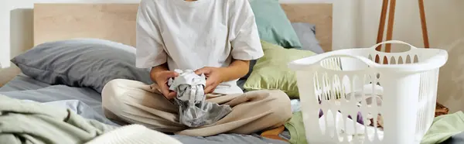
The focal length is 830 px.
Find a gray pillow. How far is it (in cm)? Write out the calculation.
Position in the image: (80, 63)
Edge pixels: (11, 60), (148, 71)
Apparent size = sqrt((148 - 11)^2 + (71 - 60)^2) = 137 px
Actual size ≈ 60.3 cm
Distance from the camera = focal length * actual size / apparent size = 830 * 60.3 / 137 = 365.3 cm
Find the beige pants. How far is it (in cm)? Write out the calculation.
Position in the image: (168, 116)
Edge pixels: (103, 104), (290, 116)
Apparent size = sqrt((290 - 103)^2 + (116 - 104)^2) = 187 px
Actual size ≈ 66.8 cm
Distance from the camera = focal length * actual size / apparent size = 830 * 66.8 / 187 = 296.5 cm
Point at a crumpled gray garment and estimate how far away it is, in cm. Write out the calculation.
Position in the image: (195, 100)
Edge pixels: (175, 70), (212, 123)
Apparent size = sqrt((212 - 175)^2 + (123 - 70)^2) = 65 px
Actual size ≈ 22.4 cm
Distance from the camera = focal length * actual size / apparent size = 830 * 22.4 / 65 = 286.0 cm
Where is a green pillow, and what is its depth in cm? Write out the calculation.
Position in the image: (276, 70)
Edge pixels: (247, 90), (308, 50)
Apparent size = sqrt((308 - 247)^2 + (90 - 50)^2) = 73 px
Actual size ≈ 30.8 cm
Distance from the camera = focal length * actual size / apparent size = 830 * 30.8 / 73 = 350.2 cm
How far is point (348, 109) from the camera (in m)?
2.632
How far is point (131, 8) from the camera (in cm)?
420.5
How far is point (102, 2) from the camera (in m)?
4.254
